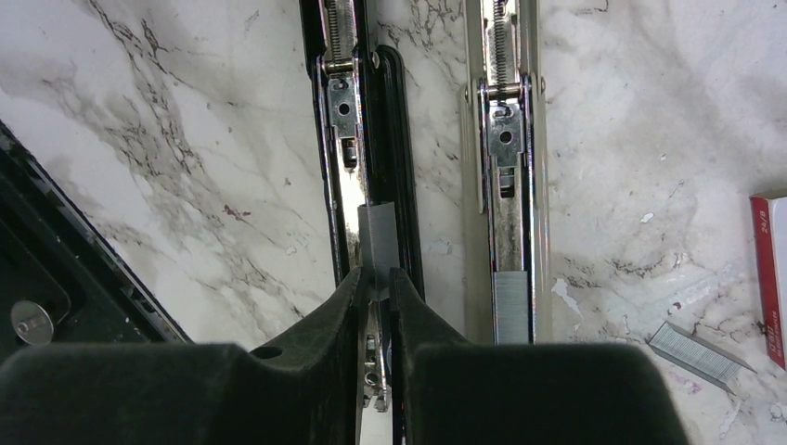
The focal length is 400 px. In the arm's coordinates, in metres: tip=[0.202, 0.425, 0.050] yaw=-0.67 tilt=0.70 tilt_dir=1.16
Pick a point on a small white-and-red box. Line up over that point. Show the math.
Small white-and-red box: at (768, 203)
Going straight down, the gripper lands at: (395, 258)
Error right in the picture ≈ 0.133 m
Error up in the picture ≈ 0.027 m
Picture right, in the arm's axes = (cos(yaw), sin(yaw)) = (cos(-0.67), sin(-0.67)) = (0.784, -0.621)
Picture up, in the arm's axes = (-sin(yaw), cos(yaw)) = (0.621, 0.784)
Move = error right × picture right + error up × picture up = 0.133 × (0.784, -0.621) + 0.027 × (0.621, 0.784) = (0.121, -0.061) m
Goal = tip + move = (0.202, 0.425) + (0.121, -0.061) = (0.323, 0.364) m
Length of the move = √(0.121² + (-0.061)²) = 0.136 m
Already lined up (within 0.02 m)? 0.136 ≥ 0.02, so no
